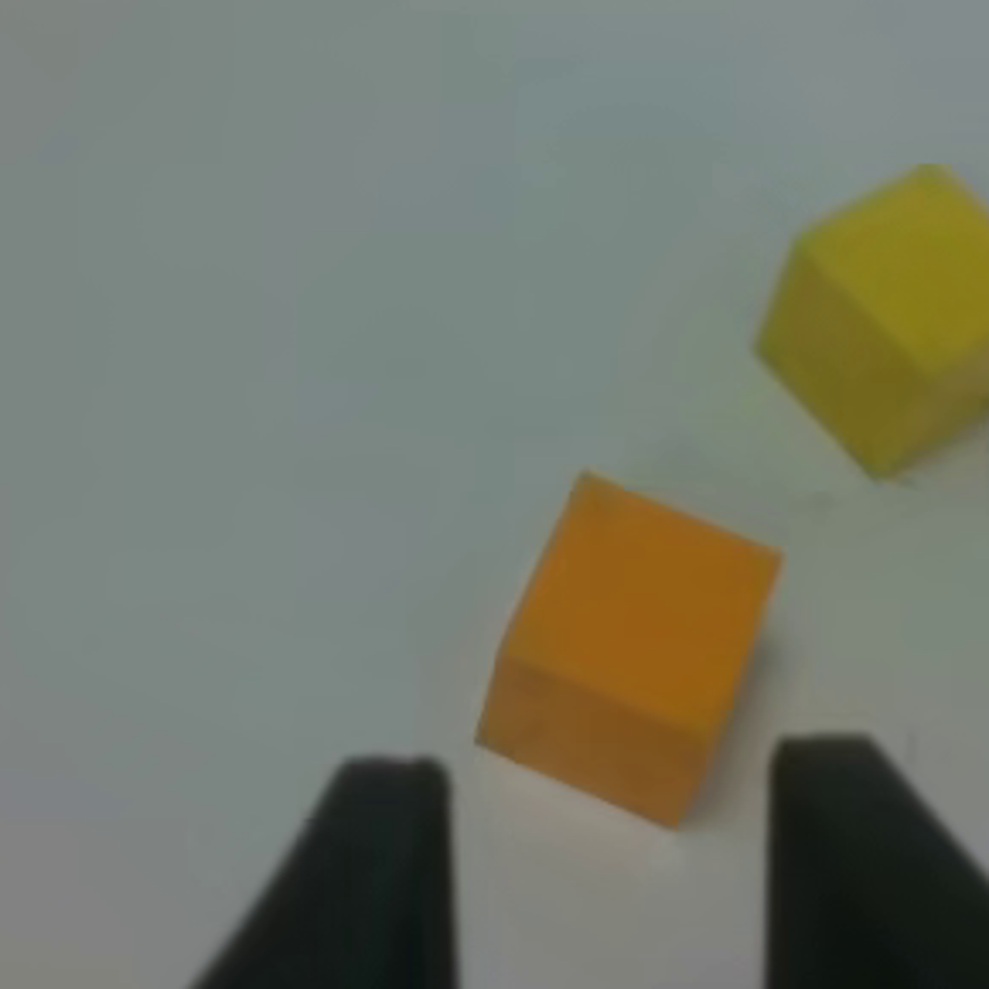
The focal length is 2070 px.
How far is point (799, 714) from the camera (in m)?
0.400
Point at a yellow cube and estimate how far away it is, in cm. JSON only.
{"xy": [902, 315], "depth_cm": 41.0}
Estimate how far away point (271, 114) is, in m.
0.474
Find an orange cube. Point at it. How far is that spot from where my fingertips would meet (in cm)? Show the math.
Where the fingertips would meet: at (565, 847), depth: about 12.0 cm
Orange cube: at (632, 636), depth: about 36.1 cm
Ahead = object depth - fingertip depth = 36.1 - 12.0 = 24.1 cm
Right of the fingertips: about 1.7 cm
Down from the fingertips: about 2.3 cm
Total distance = sqrt(ahead^2 + right^2 + down^2) = sqrt(24.1^2 + 1.7^2 + 2.3^2) = 24.3 cm
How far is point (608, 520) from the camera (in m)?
0.373
